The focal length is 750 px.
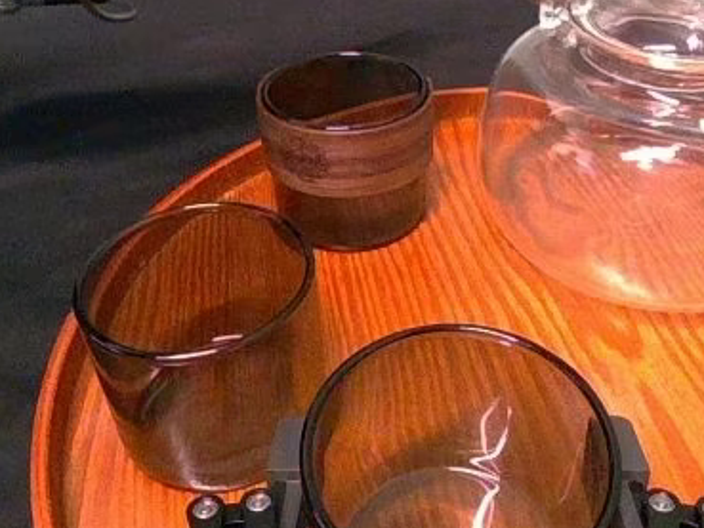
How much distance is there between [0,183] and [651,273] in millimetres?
304

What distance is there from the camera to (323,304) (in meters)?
0.29

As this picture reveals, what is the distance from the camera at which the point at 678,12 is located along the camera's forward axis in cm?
24.6

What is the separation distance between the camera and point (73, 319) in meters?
0.27

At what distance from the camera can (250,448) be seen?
223 mm

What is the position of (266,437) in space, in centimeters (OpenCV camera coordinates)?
(-2.4, 5.0, 22.3)

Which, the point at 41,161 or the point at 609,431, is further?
the point at 41,161

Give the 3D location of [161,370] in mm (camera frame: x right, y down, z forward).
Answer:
(-47, 26, 196)

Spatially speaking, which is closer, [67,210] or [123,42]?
[67,210]

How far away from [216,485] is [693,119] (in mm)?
189

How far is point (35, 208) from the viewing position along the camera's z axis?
1.178 ft

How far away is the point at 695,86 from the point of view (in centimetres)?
23.5

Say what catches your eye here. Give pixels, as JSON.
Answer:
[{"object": "glass", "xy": [456, 458]}]

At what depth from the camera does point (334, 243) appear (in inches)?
12.36

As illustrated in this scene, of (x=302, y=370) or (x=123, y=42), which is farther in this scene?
(x=123, y=42)

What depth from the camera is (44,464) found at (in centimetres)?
22.8

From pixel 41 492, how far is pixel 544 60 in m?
0.22

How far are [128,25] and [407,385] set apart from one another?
1.395 feet
